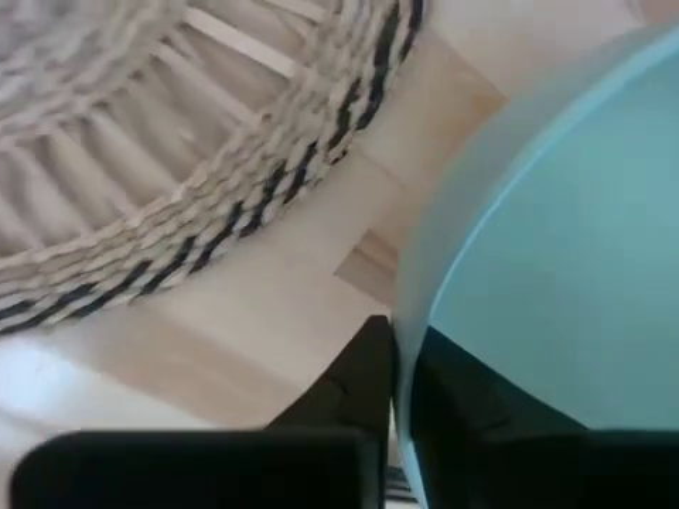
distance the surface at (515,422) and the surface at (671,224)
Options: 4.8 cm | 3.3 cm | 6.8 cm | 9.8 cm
9.8 cm

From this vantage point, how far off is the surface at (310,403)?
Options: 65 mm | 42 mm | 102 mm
65 mm

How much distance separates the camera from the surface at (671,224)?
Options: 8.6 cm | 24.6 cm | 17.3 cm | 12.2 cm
12.2 cm

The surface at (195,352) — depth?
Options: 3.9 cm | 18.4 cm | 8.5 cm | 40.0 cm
18.4 cm

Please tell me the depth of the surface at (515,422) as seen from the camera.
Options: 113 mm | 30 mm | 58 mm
58 mm

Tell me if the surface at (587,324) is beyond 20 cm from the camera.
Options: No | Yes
No

